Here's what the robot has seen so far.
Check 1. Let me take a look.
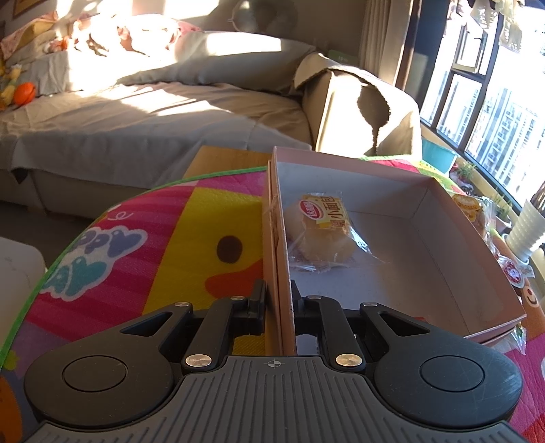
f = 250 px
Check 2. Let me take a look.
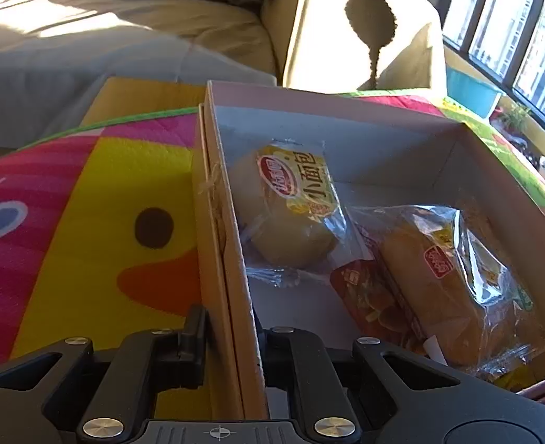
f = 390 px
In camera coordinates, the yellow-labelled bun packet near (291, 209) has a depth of 7.3 inches.
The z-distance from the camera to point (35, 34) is 23.4 inches.
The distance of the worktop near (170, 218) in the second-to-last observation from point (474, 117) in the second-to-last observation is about 123.6 inches.
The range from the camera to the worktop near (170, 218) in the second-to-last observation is 8.8 inches.
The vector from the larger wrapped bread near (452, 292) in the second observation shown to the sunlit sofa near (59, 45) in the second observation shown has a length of 27.9 inches.
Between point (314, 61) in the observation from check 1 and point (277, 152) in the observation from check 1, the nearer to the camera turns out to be point (277, 152) in the observation from check 1.
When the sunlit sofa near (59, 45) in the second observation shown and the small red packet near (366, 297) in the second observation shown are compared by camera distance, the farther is the sunlit sofa.
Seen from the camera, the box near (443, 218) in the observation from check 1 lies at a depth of 8.7 inches.
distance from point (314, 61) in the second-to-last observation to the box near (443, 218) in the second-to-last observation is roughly 32.0 inches
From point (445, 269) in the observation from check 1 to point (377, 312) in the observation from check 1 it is 7.4 inches.
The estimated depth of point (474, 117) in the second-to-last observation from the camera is 77.6 inches.
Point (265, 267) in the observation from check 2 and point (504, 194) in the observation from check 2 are 6.5 inches apart.
